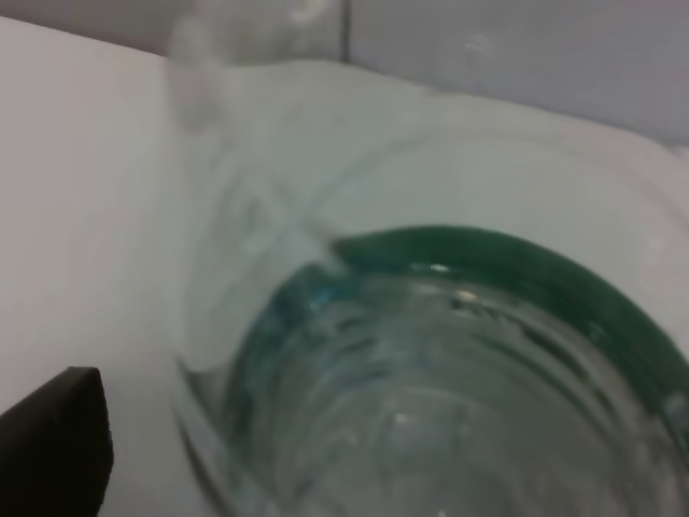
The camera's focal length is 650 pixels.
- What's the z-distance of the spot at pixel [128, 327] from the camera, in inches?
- Close to 6 in.
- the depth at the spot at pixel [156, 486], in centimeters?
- Approximately 14 cm.
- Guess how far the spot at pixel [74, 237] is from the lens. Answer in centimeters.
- I'd estimate 18 cm.
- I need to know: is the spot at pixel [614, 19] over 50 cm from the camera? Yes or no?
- no
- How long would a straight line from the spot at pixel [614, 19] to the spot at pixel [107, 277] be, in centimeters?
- roughly 21 cm
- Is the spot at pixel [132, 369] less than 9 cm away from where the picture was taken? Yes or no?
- no
